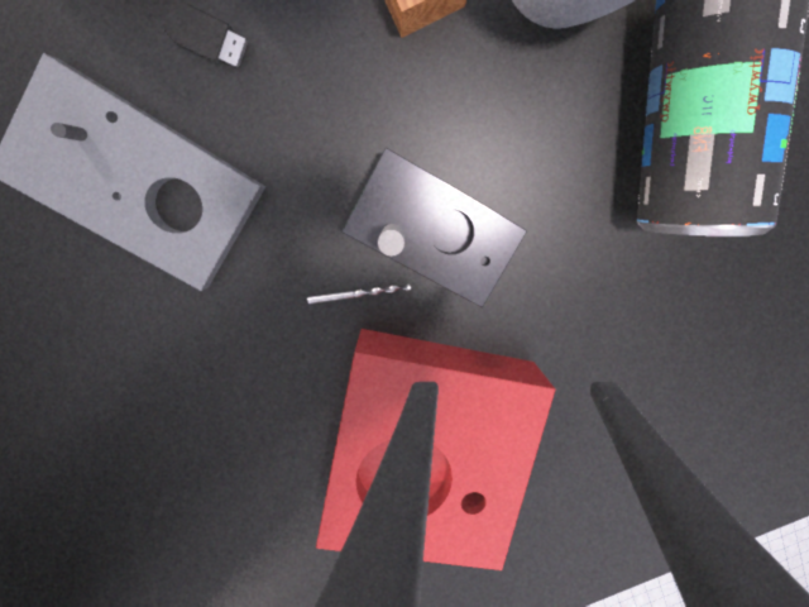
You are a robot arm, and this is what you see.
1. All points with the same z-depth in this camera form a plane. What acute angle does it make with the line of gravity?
about 77°
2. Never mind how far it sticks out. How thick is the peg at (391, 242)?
about 1 cm
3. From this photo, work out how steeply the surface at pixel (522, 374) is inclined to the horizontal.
about 90°
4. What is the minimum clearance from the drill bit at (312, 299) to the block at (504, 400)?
about 2 cm
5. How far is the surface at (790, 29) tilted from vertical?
about 73°
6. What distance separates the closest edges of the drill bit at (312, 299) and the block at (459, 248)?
about 1 cm
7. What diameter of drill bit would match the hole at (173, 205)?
about 3 cm
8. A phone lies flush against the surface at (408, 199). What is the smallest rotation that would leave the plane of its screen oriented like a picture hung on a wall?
about 90°
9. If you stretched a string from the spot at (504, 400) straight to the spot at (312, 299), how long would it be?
about 12 cm
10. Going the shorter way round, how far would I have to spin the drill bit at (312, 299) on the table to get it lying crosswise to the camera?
about 8°
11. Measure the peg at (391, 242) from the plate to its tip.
about 4 cm
